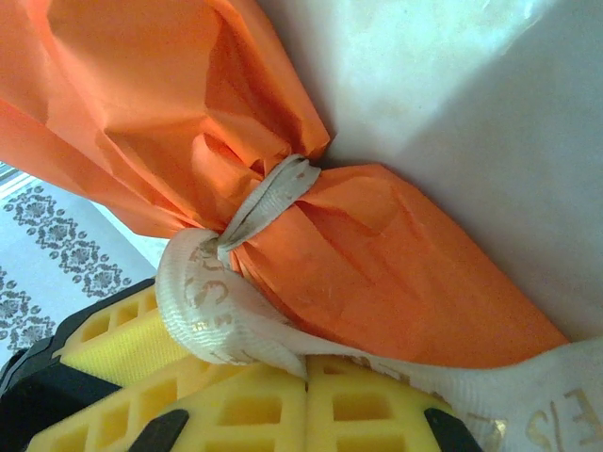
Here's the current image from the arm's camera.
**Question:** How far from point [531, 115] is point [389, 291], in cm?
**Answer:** Measured in 3D, the distance from point [389, 291] to point [531, 115] is 4.8 centimetres.

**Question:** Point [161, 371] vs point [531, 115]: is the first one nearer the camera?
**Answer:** No.

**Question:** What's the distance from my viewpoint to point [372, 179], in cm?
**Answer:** The distance from the camera to point [372, 179] comes out to 9.4 centimetres.

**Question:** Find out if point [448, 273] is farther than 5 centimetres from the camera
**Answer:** Yes.

